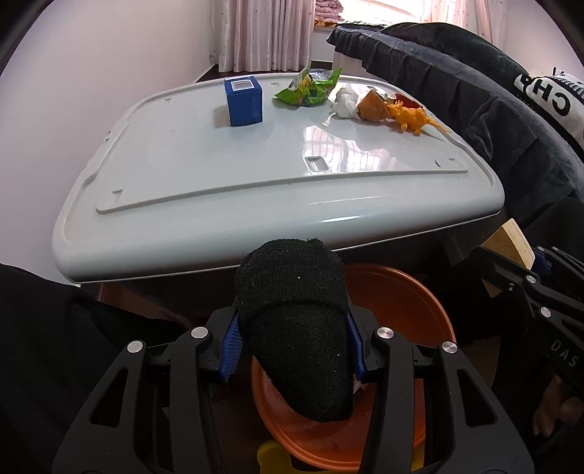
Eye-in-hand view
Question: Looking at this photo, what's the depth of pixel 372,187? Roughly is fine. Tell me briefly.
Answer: 8 in from the camera.

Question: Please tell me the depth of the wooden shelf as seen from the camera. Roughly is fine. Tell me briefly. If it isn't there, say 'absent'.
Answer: absent

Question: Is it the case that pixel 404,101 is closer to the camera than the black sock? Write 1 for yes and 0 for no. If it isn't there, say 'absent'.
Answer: 0

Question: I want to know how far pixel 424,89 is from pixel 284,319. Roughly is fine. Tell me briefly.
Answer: About 25 in apart.

